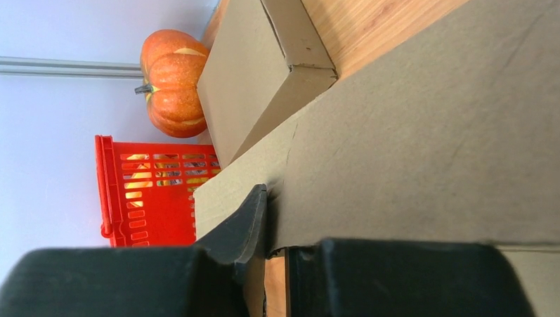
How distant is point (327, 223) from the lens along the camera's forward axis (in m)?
0.10

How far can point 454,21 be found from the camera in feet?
0.27

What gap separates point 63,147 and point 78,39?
0.840ft

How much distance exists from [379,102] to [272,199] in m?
0.07

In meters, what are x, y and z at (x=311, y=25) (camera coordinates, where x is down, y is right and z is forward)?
(-0.161, 0.038, 0.366)

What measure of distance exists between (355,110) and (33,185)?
0.81 meters

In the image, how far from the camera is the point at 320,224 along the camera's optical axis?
0.337 ft

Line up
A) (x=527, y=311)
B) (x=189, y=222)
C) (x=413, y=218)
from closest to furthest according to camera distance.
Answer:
1. (x=527, y=311)
2. (x=413, y=218)
3. (x=189, y=222)

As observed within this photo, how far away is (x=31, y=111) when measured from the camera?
0.69 m

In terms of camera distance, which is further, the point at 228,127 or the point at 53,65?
the point at 53,65

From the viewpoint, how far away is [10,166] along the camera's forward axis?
65.0 centimetres

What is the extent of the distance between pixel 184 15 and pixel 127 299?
736 mm

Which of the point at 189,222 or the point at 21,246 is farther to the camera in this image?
the point at 21,246

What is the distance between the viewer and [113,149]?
46.1 centimetres

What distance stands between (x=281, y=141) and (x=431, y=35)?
0.08m

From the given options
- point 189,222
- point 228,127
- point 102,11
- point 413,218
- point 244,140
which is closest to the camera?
point 413,218

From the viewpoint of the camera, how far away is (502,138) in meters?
0.06

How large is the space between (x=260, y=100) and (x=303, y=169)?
263 millimetres

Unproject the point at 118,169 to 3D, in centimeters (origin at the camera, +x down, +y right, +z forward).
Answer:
(1.6, -24.9, 45.9)

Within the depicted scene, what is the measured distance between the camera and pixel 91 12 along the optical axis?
59.5 centimetres

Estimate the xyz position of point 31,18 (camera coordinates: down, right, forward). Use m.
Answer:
(-0.275, -0.488, 0.580)

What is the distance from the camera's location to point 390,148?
89 millimetres

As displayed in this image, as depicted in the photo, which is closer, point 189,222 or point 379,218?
point 379,218
